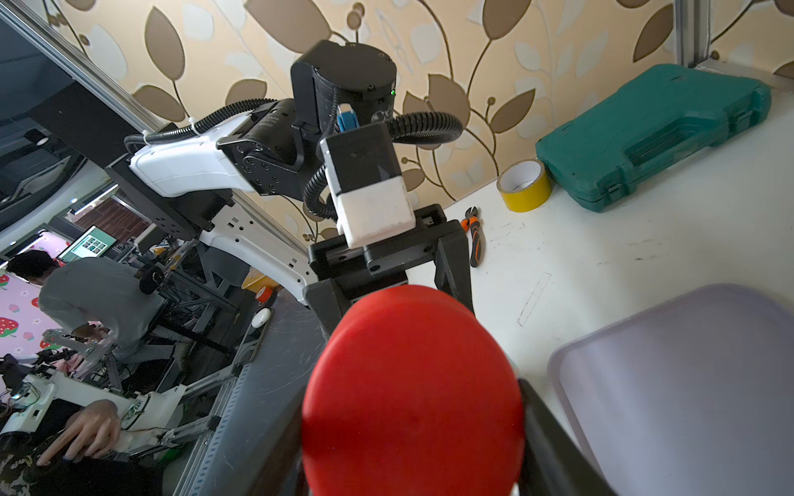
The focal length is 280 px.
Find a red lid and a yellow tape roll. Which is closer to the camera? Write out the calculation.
Red lid: pixel (414, 410), depth ~ 7.4 cm
Yellow tape roll: pixel (527, 178), depth ~ 54.3 cm
Depths: 7.4 < 54.3
Closer: red lid
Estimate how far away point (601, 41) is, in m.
0.54
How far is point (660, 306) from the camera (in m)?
0.32
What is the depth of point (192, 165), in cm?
29.6
